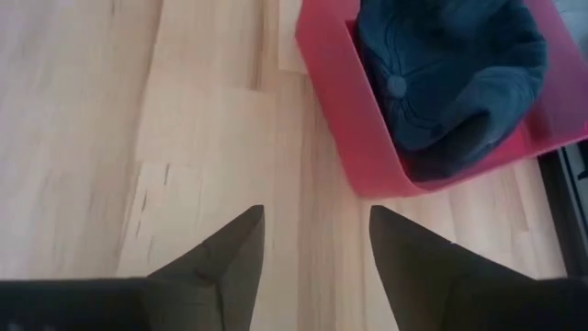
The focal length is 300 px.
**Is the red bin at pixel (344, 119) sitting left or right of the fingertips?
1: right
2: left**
1

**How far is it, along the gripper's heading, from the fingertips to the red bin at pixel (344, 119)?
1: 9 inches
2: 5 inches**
2

